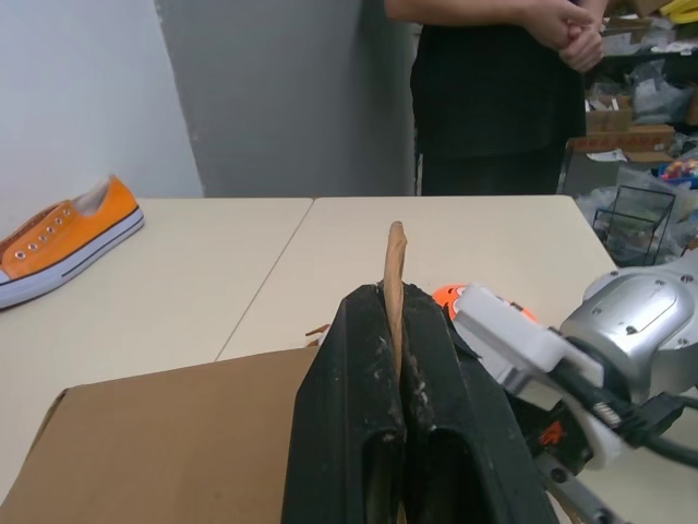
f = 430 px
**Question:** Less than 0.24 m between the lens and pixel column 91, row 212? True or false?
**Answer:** False.

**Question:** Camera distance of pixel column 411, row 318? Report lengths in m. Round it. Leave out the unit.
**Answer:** 0.07

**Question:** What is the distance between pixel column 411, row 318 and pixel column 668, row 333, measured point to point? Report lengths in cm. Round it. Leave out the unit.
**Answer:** 18

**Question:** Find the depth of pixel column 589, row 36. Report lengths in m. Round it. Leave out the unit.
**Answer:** 0.73

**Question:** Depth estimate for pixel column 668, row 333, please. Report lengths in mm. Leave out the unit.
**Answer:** 195

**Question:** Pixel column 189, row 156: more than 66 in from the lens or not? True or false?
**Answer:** False.

